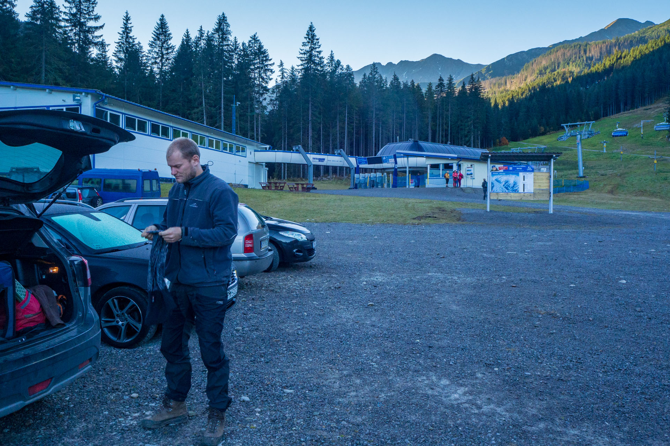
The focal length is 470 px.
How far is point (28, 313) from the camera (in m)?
3.09
